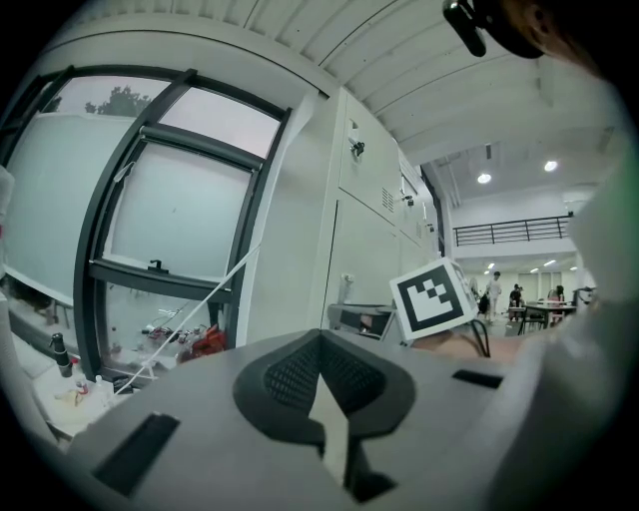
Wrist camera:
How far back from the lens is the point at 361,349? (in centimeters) Its depth is about 8cm.
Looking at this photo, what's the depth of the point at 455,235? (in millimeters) 4832mm, roughly.
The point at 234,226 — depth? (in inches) Maybe 33in.
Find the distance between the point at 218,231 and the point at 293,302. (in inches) I'd say 30in.
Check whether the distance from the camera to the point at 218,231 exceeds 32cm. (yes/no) yes
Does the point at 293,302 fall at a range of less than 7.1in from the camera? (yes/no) no
